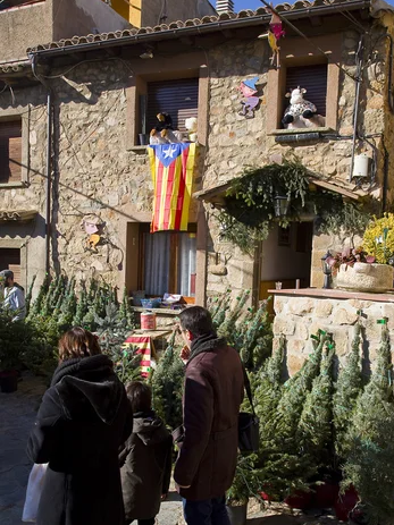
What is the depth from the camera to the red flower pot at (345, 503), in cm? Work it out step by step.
Opposite edges: (354, 488), (337, 518)
True size parallel to the image plane ≈ 27.7 cm
Size in pixels = √((354 − 337)² + (518 − 488)²) = 34 px
Focal length ≈ 560 px
Depth = focal length × true size ÷ size in pixels = 560 × 27.7 ÷ 34 = 456.2 cm
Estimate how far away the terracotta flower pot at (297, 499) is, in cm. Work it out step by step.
Opposite edges: (285, 500), (312, 500)
True size parallel to the image plane ≈ 22.9 cm
Size in pixels = 312 − 285 = 27 px
Depth = focal length × true size ÷ size in pixels = 560 × 22.9 ÷ 27 = 475.0 cm
